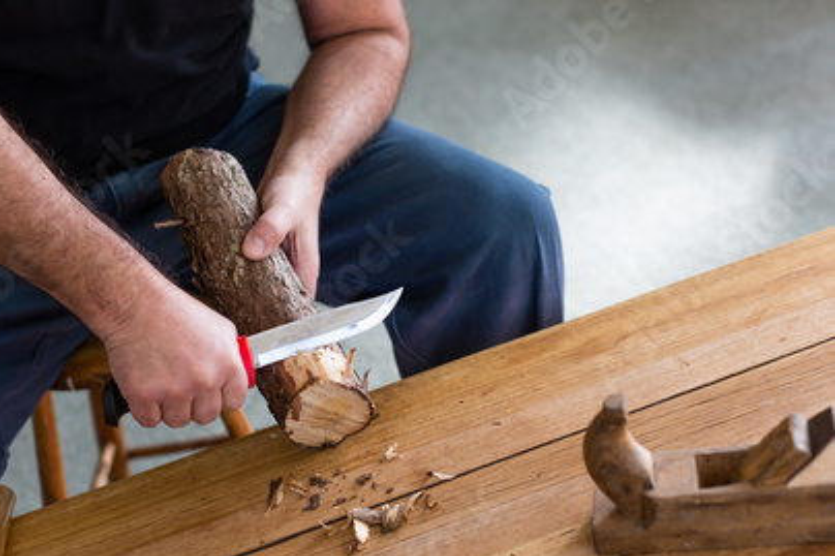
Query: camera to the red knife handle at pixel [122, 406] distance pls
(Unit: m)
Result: Roughly 1.250 m from the viewpoint.
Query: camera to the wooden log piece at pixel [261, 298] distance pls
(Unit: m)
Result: Roughly 1.259 m from the viewpoint.
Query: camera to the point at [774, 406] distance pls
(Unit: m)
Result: Roughly 1.123 m from the viewpoint.
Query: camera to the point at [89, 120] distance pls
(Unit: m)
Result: Roughly 1.424 m from the viewpoint.
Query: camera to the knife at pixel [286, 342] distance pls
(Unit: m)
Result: Roughly 1.184 m from the viewpoint.
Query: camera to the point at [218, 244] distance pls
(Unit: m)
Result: Roughly 1.288 m from the viewpoint.
